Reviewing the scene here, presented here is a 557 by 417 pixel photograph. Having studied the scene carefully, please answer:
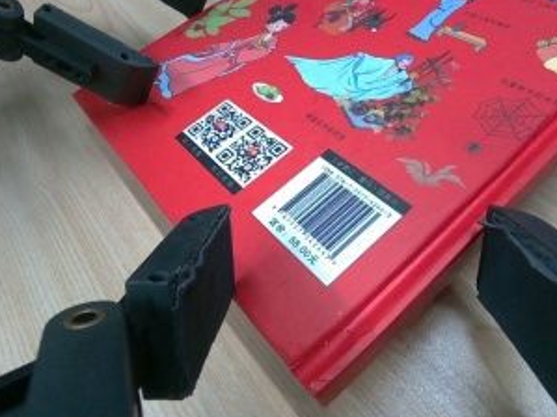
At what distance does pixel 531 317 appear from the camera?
0.07 m

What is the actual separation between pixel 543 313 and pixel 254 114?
0.11 metres

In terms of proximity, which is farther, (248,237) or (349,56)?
(349,56)

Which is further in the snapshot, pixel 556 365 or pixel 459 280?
pixel 459 280

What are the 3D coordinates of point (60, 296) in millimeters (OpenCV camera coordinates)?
(-77, 32, 154)

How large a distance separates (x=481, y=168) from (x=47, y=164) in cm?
19.0

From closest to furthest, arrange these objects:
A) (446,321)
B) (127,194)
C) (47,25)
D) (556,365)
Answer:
(556,365) → (446,321) → (47,25) → (127,194)

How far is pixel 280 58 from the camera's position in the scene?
162mm

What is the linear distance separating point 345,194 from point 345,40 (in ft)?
0.28

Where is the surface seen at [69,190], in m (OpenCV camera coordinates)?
(-0.090, -0.008, 0.186)

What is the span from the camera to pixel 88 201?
0.18 m

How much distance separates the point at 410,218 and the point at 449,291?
3.9 centimetres

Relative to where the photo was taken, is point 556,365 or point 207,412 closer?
point 556,365

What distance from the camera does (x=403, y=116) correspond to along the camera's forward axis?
11.1cm

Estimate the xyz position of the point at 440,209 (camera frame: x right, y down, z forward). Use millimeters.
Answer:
(37, 0, 89)

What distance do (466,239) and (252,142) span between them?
72mm

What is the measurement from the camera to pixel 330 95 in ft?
0.43

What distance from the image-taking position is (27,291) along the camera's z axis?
0.16m

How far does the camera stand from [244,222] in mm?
105

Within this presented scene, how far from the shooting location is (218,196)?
0.12 m

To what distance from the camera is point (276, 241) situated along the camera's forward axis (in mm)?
99

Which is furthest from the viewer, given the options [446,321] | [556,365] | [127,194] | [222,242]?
[127,194]
